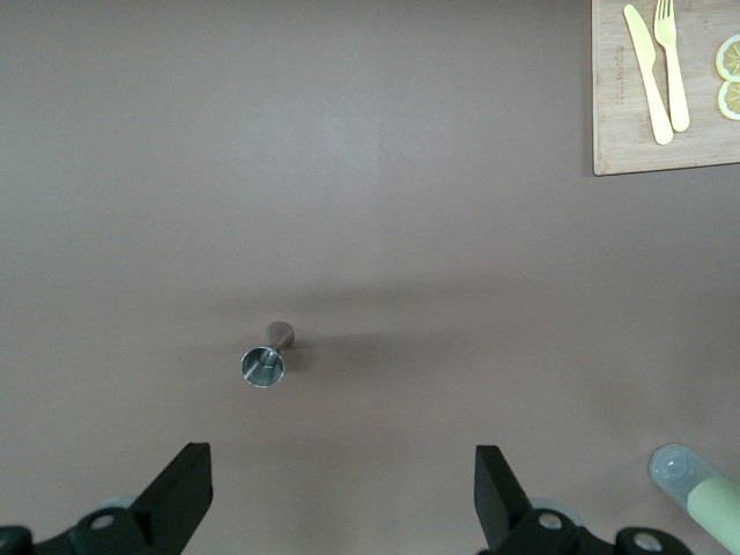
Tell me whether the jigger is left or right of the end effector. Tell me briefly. Easy: left.
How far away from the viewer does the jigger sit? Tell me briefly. About 51.2 centimetres from the camera.
